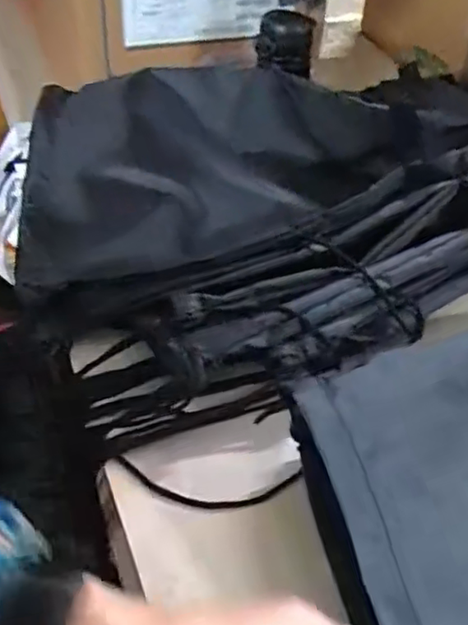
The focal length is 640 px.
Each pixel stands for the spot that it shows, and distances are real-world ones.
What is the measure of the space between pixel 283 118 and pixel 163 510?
0.41 meters

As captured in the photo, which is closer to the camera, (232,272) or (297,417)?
(297,417)

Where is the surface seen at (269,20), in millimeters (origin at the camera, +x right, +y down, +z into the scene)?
(39, -320, 683)

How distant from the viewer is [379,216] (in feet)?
1.77

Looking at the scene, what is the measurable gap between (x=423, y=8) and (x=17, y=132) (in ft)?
2.10

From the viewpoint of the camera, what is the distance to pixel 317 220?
53.8 centimetres

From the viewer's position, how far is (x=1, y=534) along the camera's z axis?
1.029 ft

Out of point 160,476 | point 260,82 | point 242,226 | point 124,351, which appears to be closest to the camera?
point 160,476

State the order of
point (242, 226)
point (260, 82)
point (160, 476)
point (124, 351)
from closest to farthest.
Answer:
point (160, 476) → point (124, 351) → point (242, 226) → point (260, 82)

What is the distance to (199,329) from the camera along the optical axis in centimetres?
48.4

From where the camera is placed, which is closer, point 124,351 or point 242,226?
point 124,351

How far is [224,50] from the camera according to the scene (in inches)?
29.33

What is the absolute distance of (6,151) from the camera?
0.76m

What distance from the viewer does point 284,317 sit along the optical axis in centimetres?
47.8

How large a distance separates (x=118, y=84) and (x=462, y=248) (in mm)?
373

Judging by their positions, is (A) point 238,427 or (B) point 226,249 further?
(B) point 226,249

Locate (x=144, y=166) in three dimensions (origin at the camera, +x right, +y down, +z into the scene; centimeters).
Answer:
(-8.0, -13.1, 57.2)

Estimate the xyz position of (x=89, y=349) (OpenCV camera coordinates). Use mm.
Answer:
(-111, 28, 501)

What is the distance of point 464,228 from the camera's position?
541 mm

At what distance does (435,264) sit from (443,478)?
8.06 inches

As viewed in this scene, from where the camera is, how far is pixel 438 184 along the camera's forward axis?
21.53 inches

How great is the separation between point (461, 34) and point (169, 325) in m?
0.79

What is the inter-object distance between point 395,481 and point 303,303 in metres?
0.16
